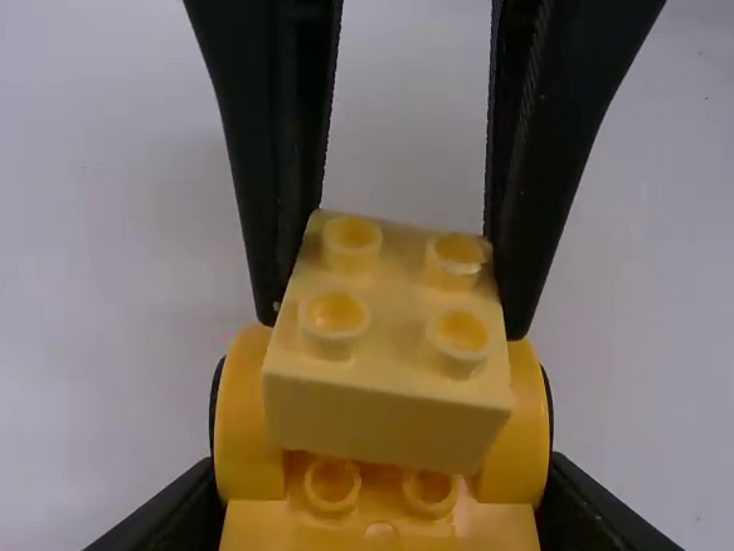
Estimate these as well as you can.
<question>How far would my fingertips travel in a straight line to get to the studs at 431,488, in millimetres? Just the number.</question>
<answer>19</answer>
